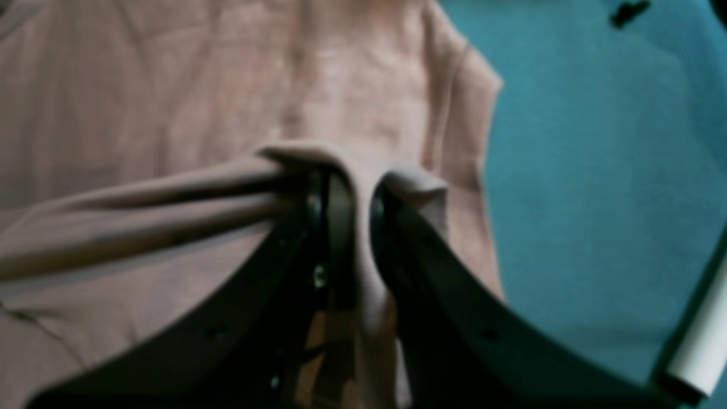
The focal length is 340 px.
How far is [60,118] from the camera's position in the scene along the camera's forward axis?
152 millimetres

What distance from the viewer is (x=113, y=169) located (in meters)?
0.145

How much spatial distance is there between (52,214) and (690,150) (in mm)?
263

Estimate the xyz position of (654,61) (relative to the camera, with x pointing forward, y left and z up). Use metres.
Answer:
(0.152, -0.127, 0.062)

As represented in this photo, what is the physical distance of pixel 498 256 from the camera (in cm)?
14.1

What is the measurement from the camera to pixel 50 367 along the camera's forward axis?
0.416 feet

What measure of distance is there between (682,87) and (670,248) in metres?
0.070

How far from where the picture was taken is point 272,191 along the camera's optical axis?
0.446 ft

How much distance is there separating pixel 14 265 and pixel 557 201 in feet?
0.727

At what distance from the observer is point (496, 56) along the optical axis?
156 millimetres

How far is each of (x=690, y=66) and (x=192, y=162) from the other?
0.218m

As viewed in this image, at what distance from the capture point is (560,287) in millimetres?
138

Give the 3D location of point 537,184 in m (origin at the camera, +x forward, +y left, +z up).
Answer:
(0.146, -0.073, 0.009)

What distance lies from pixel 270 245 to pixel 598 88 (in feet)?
0.508

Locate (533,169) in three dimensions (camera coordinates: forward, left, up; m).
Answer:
(0.147, -0.072, 0.015)

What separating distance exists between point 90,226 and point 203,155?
0.169ft

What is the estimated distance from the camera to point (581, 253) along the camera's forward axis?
0.140 m

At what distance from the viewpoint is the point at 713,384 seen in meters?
0.124
